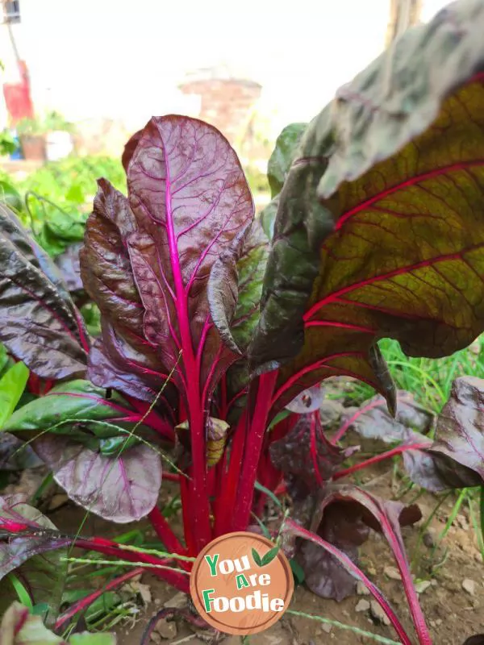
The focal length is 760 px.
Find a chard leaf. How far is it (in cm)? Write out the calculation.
Position in the image: (117, 301)
Edges: (99, 181), (131, 395)
Size in pixels = √((131 − 99)² + (395 − 181)²) = 216 px
True size ≈ 14.8 cm
Distance from the camera = focal length × true size / size in pixels = 760 × 14.8 / 216 = 52.1 cm
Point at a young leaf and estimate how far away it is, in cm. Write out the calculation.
Position in the image: (105, 476)
Edges: (34, 447), (156, 496)
Size in pixels = √((156 − 34)² + (496 − 447)²) = 131 px
True size ≈ 8.7 cm
Distance from the camera = focal length × true size / size in pixels = 760 × 8.7 / 131 = 50.5 cm
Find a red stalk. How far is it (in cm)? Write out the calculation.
Position in the image: (252, 449)
Edges: (238, 530), (269, 372)
Size in pixels = √((269 − 238)² + (530 − 372)²) = 161 px
True size ≈ 11.0 cm
Distance from the camera = focal length × true size / size in pixels = 760 × 11.0 / 161 = 51.9 cm
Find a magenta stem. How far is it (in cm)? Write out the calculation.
Position in the image: (378, 459)
Edges: (332, 477), (427, 443)
Size in pixels = √((427 − 332)² + (477 − 443)²) = 101 px
True size ≈ 8.8 cm
Distance from the camera = focal length × true size / size in pixels = 760 × 8.8 / 101 = 66.2 cm
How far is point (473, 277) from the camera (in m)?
0.42
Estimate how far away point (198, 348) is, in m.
0.52
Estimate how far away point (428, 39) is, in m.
0.33
